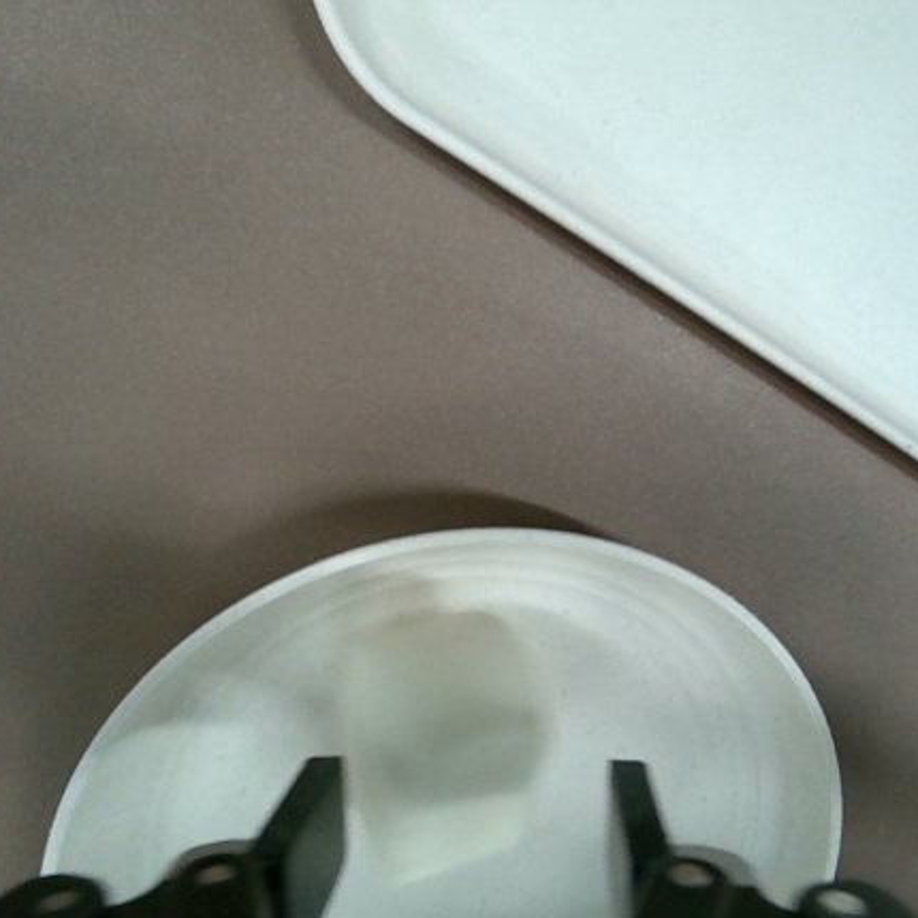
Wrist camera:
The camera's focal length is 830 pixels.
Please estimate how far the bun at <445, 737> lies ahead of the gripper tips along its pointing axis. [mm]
32 millimetres
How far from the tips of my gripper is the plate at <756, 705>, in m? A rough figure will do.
0.09 metres
